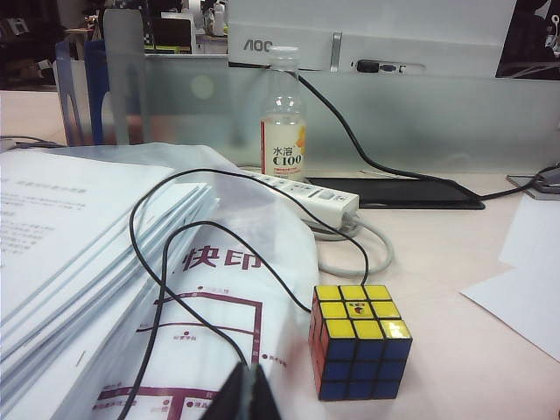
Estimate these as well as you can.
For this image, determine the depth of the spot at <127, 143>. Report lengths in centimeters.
50.8cm.
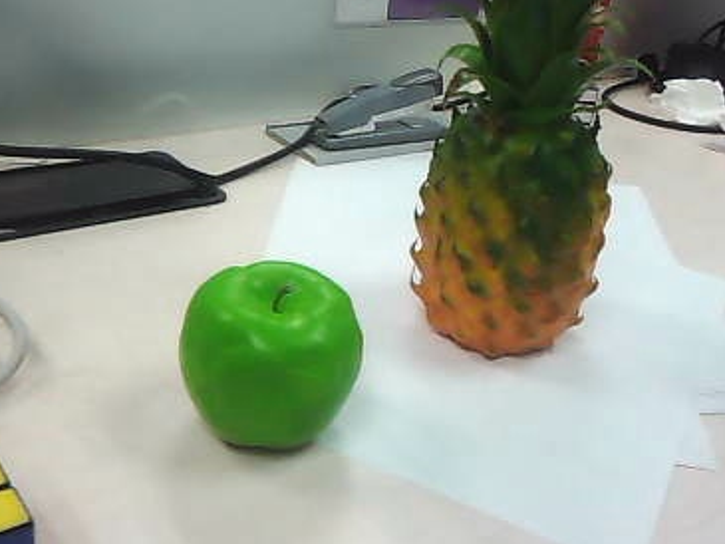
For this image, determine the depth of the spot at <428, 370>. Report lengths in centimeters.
46.7cm.
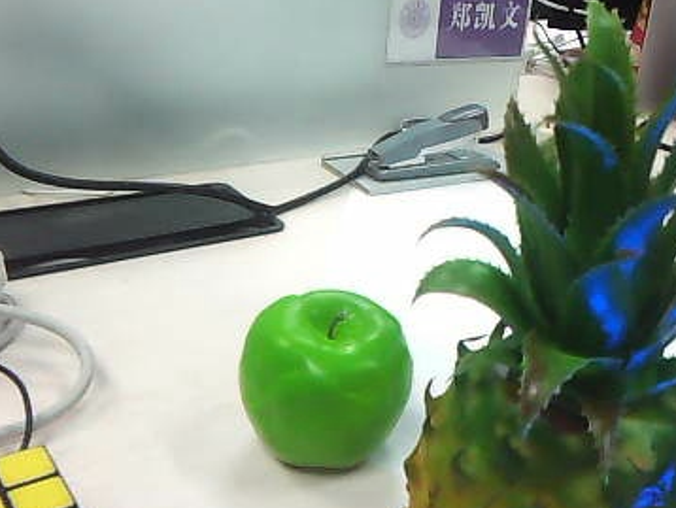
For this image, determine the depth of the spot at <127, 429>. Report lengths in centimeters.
42.1cm.
